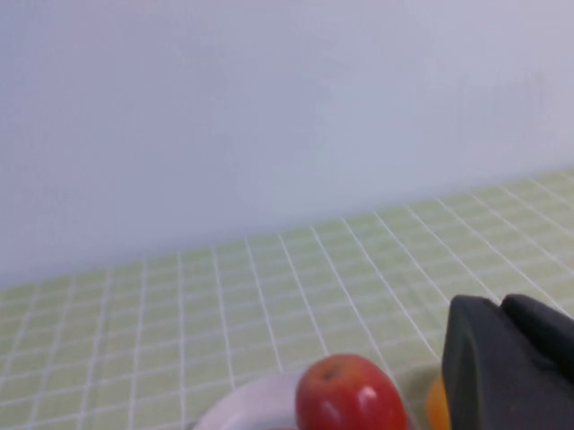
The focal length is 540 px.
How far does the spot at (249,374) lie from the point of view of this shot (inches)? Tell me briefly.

Looks like 20.5 inches.

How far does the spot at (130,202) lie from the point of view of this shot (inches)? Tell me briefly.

Looks like 28.6 inches.

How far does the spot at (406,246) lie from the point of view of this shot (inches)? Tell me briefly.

Looks like 26.7 inches.

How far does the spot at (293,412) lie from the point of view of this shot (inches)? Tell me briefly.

Looks like 18.3 inches.

